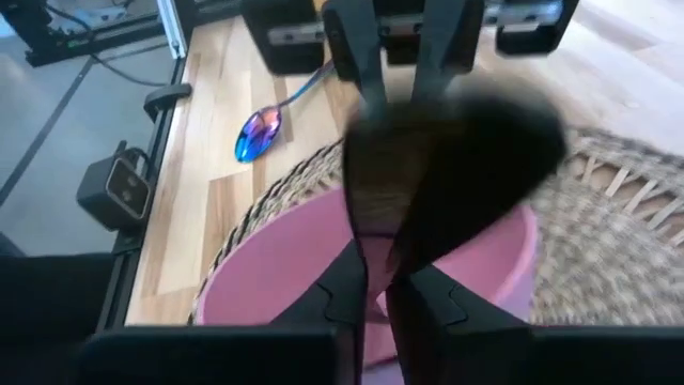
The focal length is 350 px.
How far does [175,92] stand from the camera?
1.453 ft

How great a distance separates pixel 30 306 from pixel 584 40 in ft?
2.650

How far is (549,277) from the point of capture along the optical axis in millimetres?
212

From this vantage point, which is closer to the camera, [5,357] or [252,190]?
[252,190]

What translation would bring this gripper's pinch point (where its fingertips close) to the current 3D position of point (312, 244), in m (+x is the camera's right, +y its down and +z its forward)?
(-0.028, 0.009, 0.086)

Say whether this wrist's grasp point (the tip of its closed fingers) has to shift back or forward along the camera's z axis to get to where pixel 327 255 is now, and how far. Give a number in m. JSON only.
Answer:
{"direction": "forward", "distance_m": 0.087}

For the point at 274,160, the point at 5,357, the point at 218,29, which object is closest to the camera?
the point at 274,160

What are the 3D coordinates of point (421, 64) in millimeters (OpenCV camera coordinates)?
(41, -70, 183)

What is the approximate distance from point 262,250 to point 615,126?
306mm

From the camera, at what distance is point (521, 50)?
0.196m

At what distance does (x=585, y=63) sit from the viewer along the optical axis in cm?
35.4

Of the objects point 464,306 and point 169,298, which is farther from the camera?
point 169,298

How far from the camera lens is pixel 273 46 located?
0.208 metres

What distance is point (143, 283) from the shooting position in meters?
0.265

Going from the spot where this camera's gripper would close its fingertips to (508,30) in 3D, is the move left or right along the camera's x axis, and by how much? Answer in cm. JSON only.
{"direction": "right", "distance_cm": 8.0}

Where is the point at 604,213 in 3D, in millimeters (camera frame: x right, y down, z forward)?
(178, 12, 234)

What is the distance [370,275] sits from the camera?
7.8cm

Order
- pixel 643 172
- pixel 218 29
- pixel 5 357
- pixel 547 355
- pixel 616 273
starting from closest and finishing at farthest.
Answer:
pixel 547 355 → pixel 616 273 → pixel 643 172 → pixel 5 357 → pixel 218 29

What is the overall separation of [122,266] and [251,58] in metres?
0.335

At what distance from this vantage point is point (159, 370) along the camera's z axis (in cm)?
3.6

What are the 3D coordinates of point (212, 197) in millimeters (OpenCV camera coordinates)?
(-121, 1, 317)

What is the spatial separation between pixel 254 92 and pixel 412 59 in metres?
0.290

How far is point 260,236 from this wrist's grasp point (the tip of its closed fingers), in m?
0.096

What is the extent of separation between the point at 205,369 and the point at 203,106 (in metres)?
0.442

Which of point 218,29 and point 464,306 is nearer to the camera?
point 464,306

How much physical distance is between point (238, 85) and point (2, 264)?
503mm

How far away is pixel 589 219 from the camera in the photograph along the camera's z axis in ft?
0.765
